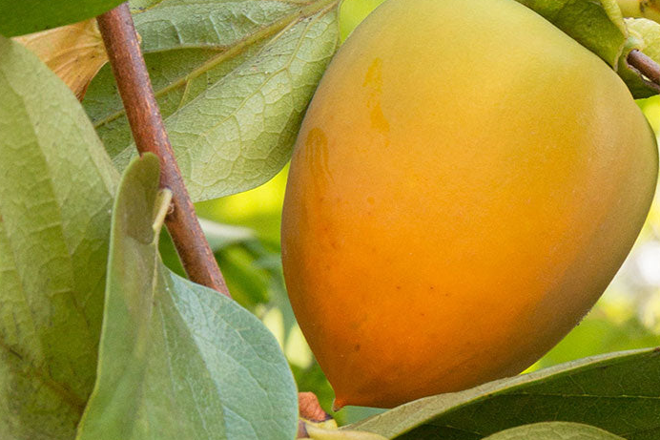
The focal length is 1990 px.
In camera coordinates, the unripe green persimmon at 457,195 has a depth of 35.2 cm.
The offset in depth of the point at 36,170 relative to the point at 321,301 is -5.6 cm.
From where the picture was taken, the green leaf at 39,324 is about 31.7 cm away.
